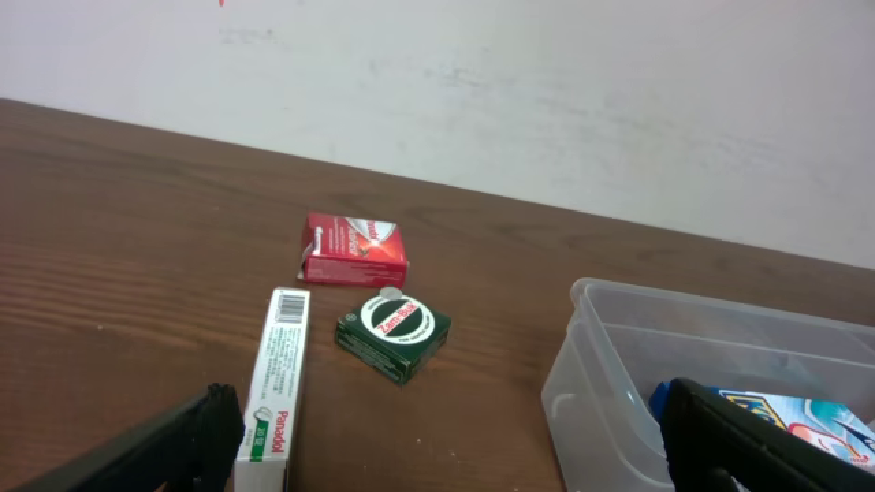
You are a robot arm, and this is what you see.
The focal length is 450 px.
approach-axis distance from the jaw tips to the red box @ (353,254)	10.5 in
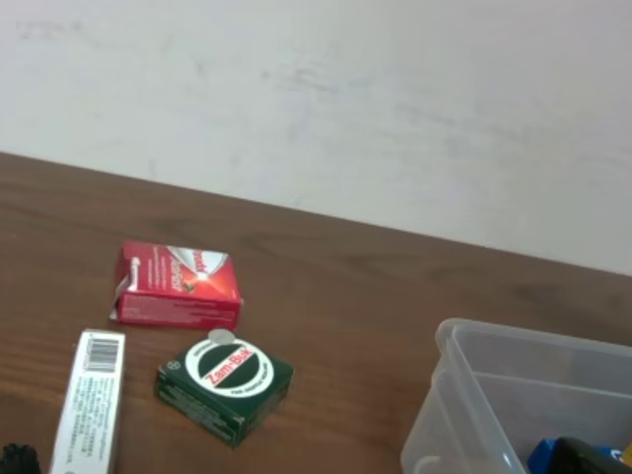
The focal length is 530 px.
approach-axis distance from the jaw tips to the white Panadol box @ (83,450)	4.0 in
